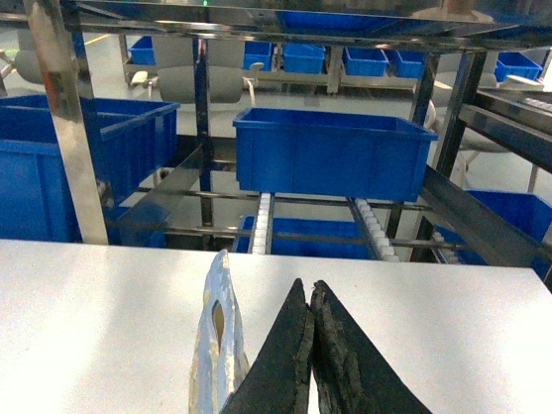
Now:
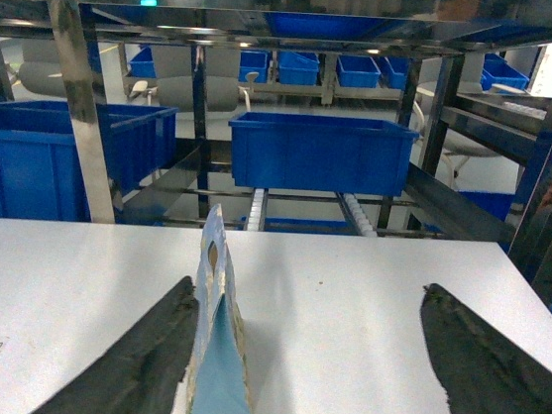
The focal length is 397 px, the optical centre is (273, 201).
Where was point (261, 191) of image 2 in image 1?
[267, 196]
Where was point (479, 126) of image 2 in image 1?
[498, 126]
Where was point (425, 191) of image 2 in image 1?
[444, 197]
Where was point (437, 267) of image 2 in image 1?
[470, 303]
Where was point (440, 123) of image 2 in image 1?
[457, 121]
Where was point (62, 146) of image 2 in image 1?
[49, 156]
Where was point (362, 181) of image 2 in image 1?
[375, 186]
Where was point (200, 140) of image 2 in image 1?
[203, 136]
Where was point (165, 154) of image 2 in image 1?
[165, 153]
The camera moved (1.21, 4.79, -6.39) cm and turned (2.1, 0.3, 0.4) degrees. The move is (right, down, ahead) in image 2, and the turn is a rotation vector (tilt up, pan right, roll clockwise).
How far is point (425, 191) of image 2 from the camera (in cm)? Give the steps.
Same point in image 1: (444, 197)
Lens distortion: small
Corrected for the turn = (444, 197) rotated by (-2.1, -0.3, -0.4) degrees = (442, 210)
Parallax in y = 210 − 191 = 19 px
Pixels from centre = 210 − 201 = 9 px
Depth = (focal length × move down − pixels from centre × move ahead) ÷ parallax = (397 × 4.79 − 9 × (-6.39)) ÷ 19 = (1901.63 − (-57.51)) ÷ 19 = 1959.14 ÷ 19 = 103.1 cm
